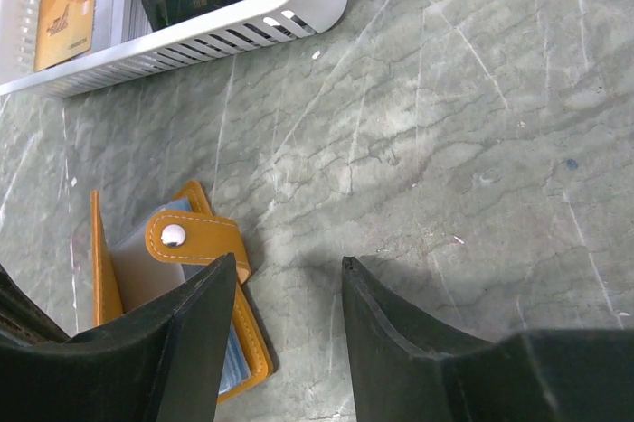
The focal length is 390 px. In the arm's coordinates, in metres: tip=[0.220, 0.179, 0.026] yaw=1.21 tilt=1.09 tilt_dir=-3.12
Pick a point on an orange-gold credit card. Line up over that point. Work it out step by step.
Orange-gold credit card: at (63, 32)
Where the gripper would land: (312, 263)
Gap right in the picture ≈ -0.181 m
Gap up in the picture ≈ 0.151 m
Picture right, in the arm's axes = (cos(yaw), sin(yaw)) = (cos(1.21), sin(1.21)) = (0.353, 0.936)
Picture up, in the arm's axes = (-sin(yaw), cos(yaw)) = (-0.936, 0.353)
Move = gap right × picture right + gap up × picture up = -0.181 × (0.353, 0.936) + 0.151 × (-0.936, 0.353) = (-0.205, -0.116) m
New position = tip + move = (0.220, 0.179) + (-0.205, -0.116) = (0.015, 0.063) m
Distance to move = √((-0.205)² + (-0.116)²) = 0.236 m
Lined up before the move (within 0.02 m)? 0.236 ≥ 0.02, so no
